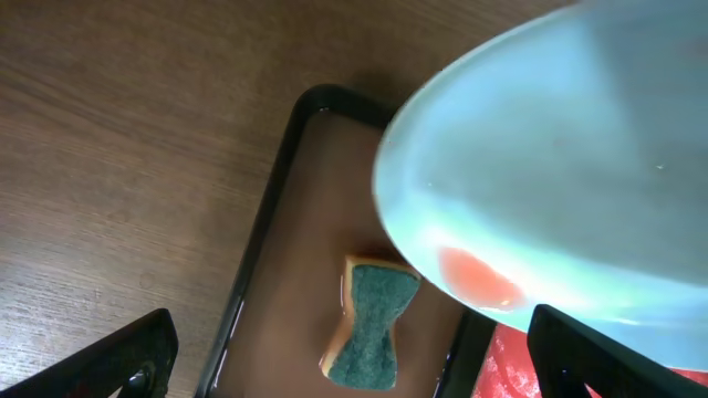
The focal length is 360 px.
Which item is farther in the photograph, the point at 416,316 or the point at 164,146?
the point at 416,316

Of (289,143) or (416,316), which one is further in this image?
(416,316)

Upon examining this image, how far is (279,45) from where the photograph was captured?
0.892ft

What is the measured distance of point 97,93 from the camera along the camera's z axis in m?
0.255

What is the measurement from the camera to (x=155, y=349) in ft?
0.282

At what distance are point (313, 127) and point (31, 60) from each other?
201 millimetres

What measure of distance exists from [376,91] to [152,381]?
9.66 inches

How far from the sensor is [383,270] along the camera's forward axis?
258 mm

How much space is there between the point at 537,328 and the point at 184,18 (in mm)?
294

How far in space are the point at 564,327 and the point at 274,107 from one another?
242 mm

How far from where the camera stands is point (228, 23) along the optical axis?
0.266 m

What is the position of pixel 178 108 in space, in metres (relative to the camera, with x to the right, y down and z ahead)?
(-0.130, -0.067, 0.263)

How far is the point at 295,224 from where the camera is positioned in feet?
0.899

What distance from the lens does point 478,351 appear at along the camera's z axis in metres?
0.270

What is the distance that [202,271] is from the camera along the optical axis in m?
0.268

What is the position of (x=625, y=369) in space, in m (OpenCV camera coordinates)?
(0.048, 0.030, 0.063)

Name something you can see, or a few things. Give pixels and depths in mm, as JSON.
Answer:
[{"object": "sponge", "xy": [371, 325], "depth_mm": 258}]
